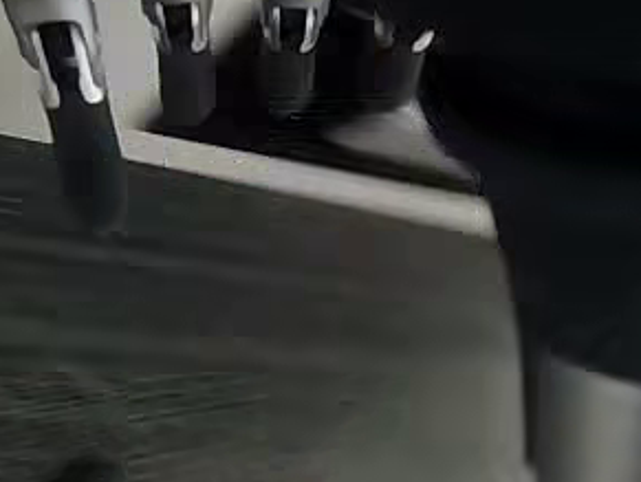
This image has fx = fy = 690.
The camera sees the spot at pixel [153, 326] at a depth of 67.8 centimetres.
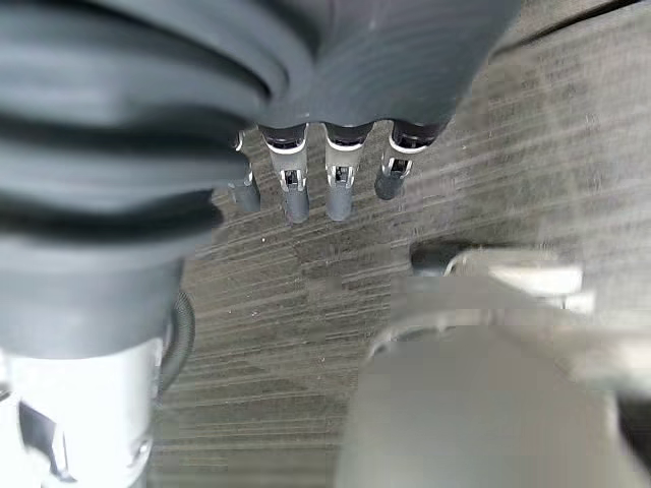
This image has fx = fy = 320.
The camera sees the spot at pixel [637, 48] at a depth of 45.8 centimetres.
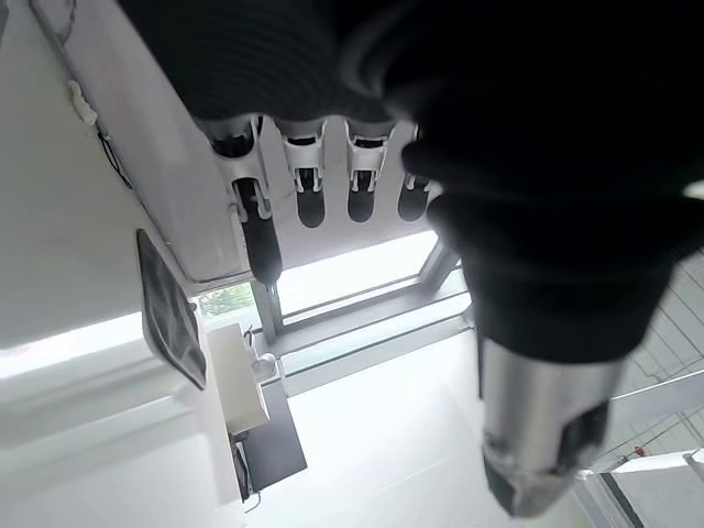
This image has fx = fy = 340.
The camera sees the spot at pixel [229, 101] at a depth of 7.2 centimetres.
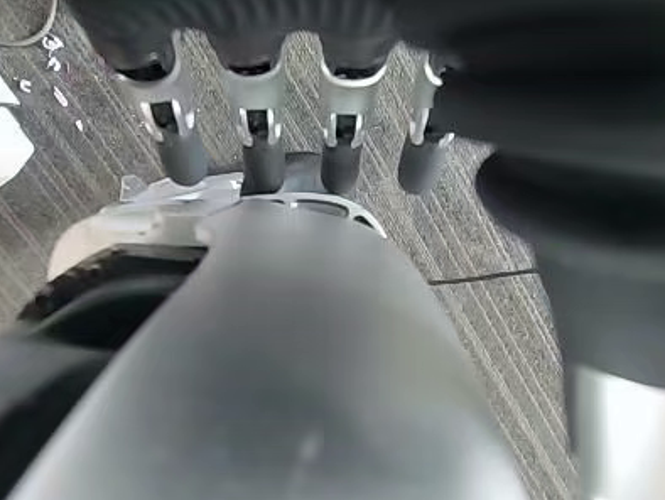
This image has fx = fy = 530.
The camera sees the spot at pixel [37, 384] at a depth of 6.7 centimetres.
